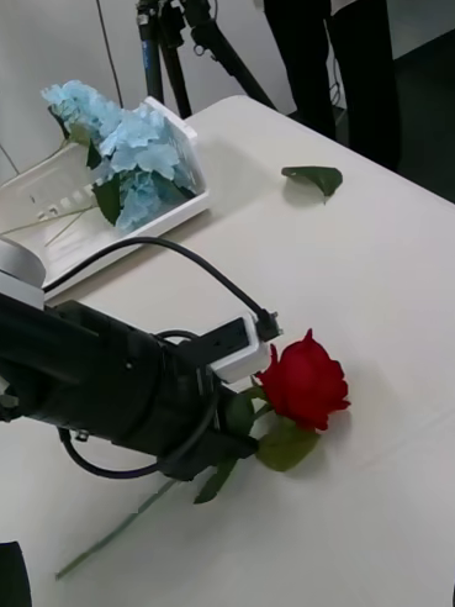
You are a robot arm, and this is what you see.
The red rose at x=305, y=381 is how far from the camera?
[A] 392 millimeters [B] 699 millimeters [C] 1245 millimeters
[A]
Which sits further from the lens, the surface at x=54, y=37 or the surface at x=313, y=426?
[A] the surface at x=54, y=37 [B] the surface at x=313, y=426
[A]
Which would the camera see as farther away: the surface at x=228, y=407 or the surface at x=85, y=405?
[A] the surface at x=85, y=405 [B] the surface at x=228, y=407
[B]
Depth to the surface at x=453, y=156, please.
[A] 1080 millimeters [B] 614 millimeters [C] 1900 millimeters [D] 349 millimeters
[C]
